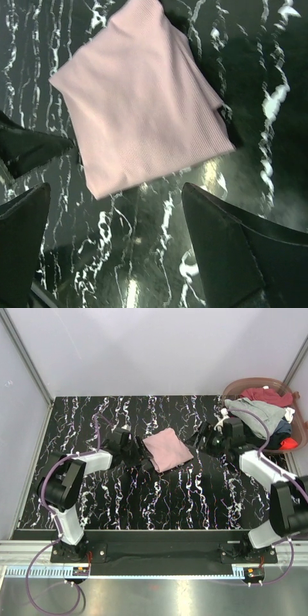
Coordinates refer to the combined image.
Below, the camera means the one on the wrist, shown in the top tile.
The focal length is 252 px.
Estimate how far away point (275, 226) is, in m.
0.083
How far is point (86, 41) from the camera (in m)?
0.352
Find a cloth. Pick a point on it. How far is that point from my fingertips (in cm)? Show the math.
Where the fingertips would meet: at (114, 189), depth ~ 14.9 cm
Cloth: at (131, 138), depth ~ 26.7 cm
Forward = object depth - fingertip depth = 26.7 - 14.9 = 11.8 cm
Right of the fingertips ~ 1.6 cm
Down from the fingertips ~ -3.9 cm
Total distance = sqrt(forward**2 + right**2 + down**2) = sqrt(11.8**2 + 1.6**2 + (-3.9)**2) = 12.5 cm
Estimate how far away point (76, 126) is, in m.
0.307
